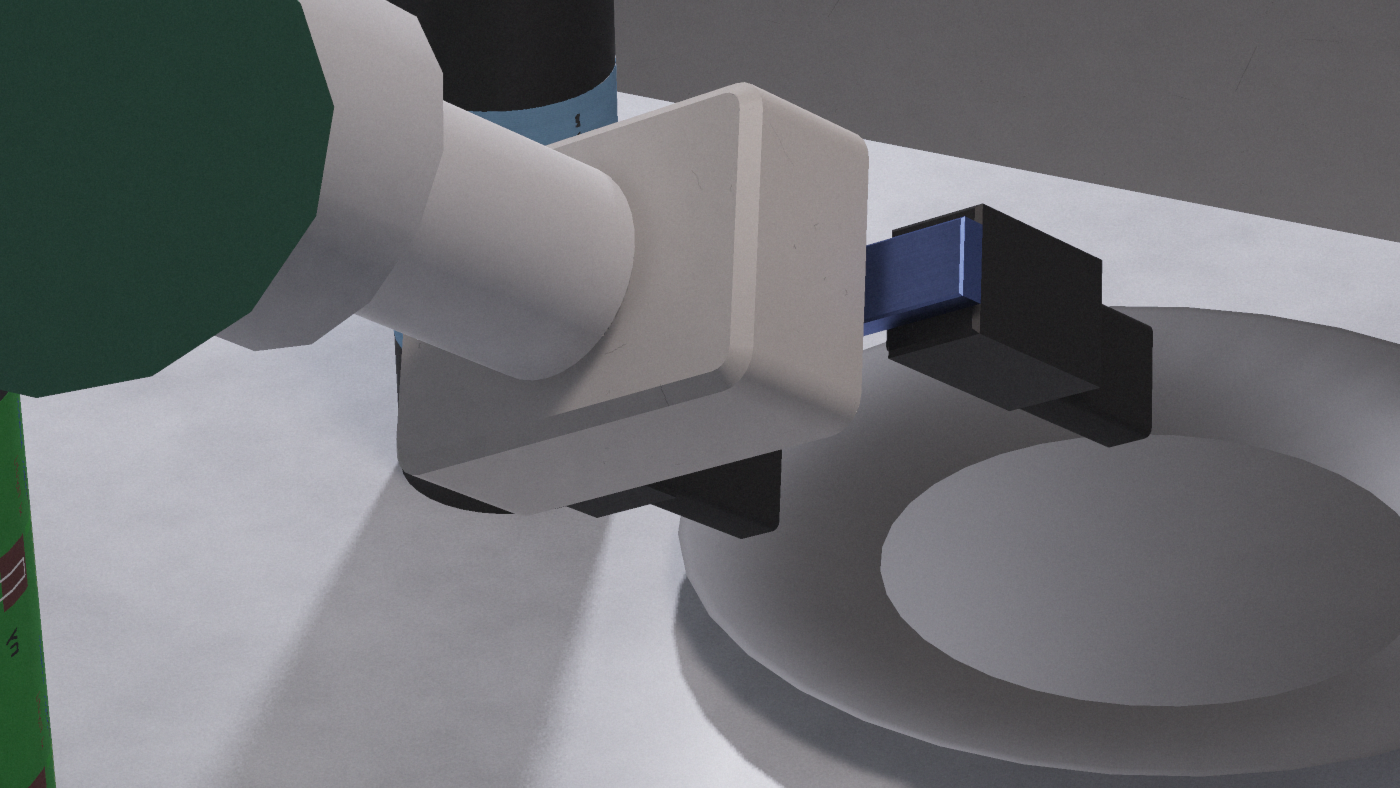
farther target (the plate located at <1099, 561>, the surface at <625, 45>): the surface at <625, 45>
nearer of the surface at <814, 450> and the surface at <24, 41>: the surface at <24, 41>
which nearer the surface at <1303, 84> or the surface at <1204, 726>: the surface at <1204, 726>
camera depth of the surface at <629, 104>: 1.55 meters
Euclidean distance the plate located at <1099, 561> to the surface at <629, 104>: 0.31 meters
